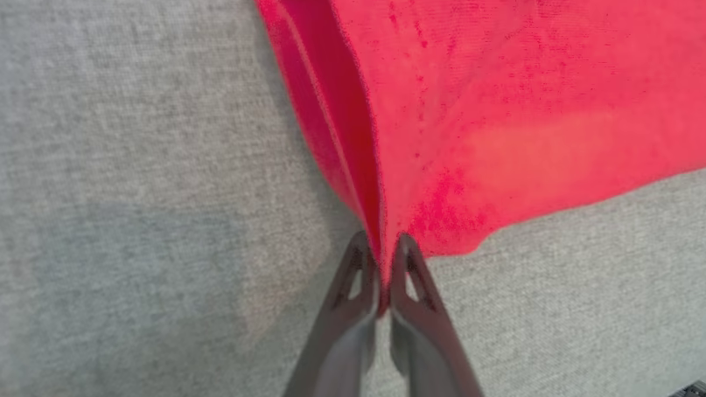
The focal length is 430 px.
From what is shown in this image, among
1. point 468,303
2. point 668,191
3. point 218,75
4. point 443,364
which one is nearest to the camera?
point 443,364

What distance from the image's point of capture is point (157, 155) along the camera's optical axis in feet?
0.292

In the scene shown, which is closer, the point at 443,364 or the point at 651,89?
the point at 443,364

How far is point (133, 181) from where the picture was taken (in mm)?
88

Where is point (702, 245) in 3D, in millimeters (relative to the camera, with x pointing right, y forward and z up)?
(129, 150, -17)

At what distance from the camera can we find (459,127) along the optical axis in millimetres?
107

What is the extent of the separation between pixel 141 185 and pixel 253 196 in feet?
0.074

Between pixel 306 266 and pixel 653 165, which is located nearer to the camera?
pixel 306 266

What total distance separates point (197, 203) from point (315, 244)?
2.8cm

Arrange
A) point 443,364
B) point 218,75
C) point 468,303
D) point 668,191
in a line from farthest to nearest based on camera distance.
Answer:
1. point 668,191
2. point 468,303
3. point 218,75
4. point 443,364

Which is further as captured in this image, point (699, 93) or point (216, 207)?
point (699, 93)

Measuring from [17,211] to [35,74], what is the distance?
0.086ft

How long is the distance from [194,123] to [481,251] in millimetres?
79

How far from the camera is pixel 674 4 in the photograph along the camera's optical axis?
12.5 cm

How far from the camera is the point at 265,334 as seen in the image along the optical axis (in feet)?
0.323

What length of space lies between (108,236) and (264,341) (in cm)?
4.0

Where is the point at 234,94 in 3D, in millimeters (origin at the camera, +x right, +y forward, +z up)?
(-25, 94, 22)

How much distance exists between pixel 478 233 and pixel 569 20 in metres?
0.060

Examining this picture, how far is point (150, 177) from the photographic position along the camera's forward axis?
0.291ft

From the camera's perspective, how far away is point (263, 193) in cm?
9.6

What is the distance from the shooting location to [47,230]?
0.083 m

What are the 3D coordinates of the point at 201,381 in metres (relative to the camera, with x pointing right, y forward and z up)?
(-0.034, 0.095, -0.041)

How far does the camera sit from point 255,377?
9.9cm
